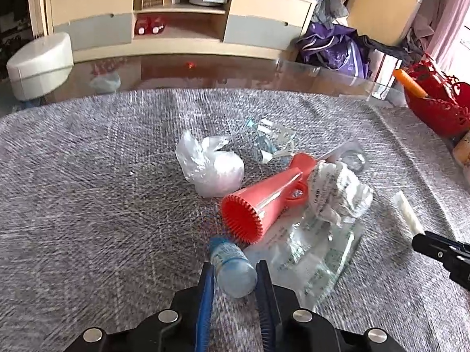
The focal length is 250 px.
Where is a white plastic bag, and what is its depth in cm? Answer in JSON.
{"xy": [209, 167], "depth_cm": 16.1}
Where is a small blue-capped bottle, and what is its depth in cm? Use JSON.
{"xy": [231, 270], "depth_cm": 11.3}
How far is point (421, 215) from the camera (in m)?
0.235
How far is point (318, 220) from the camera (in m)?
0.176
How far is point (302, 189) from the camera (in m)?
0.184
